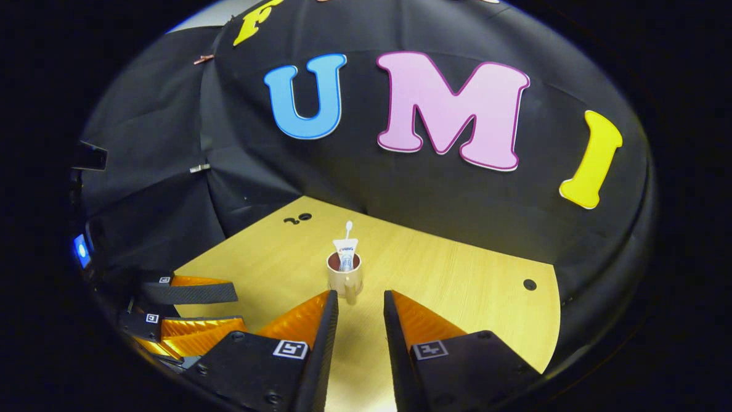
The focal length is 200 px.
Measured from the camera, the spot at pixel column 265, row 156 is 76.1 cm away.
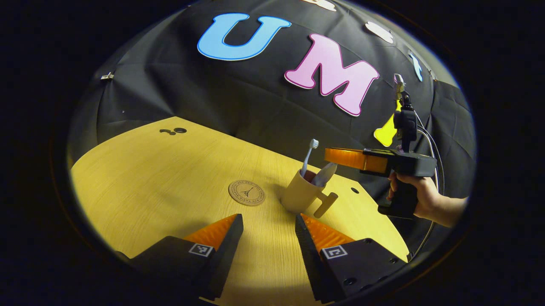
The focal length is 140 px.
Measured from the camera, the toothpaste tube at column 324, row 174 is 25.4 cm away.
